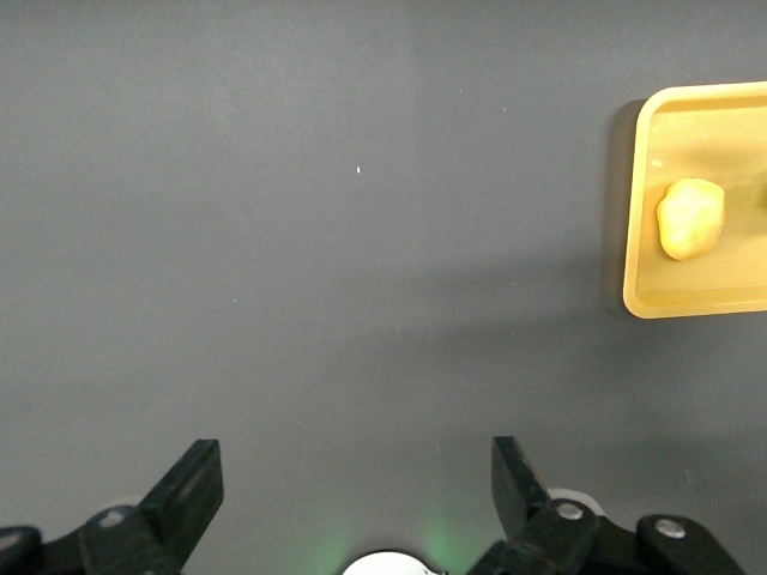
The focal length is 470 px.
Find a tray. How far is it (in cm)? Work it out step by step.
Pixel: (704, 132)
Opposite edges: (695, 86), (695, 314)
Apparent size = 314 - 86 = 228 px
Real size ≈ 26.4 cm
Distance from the camera = focal length × real size / apparent size = 470 × 26.4 / 228 = 54.4 cm
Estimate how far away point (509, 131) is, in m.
0.528
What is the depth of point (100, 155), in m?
0.520
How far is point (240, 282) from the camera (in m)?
0.566
